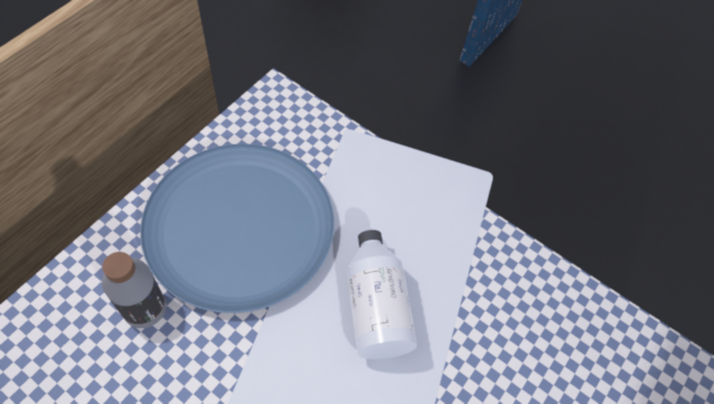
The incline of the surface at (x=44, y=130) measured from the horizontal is 90°.
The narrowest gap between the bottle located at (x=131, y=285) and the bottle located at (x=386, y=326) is 8.6 in.
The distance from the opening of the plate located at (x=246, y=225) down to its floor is 0.6 in.
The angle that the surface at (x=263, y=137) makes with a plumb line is 90°.
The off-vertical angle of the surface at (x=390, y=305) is 80°.
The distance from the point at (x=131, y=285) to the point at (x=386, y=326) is 10.8 in.
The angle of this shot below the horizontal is 60°.
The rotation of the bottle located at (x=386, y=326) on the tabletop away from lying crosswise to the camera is 83°.
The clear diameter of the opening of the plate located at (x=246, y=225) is 9.5 in.
